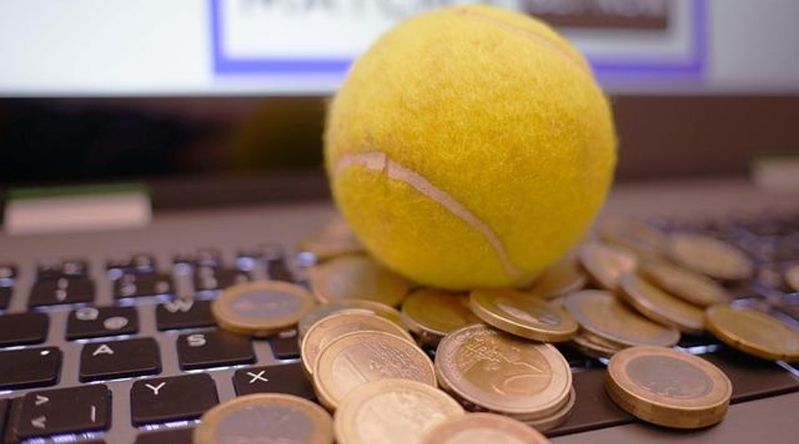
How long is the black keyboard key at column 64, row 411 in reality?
0.7 in.
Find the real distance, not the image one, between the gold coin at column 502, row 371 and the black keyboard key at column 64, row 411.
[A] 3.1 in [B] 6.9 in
[A] 3.1 in
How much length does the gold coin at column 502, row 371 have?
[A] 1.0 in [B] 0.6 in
[A] 1.0 in
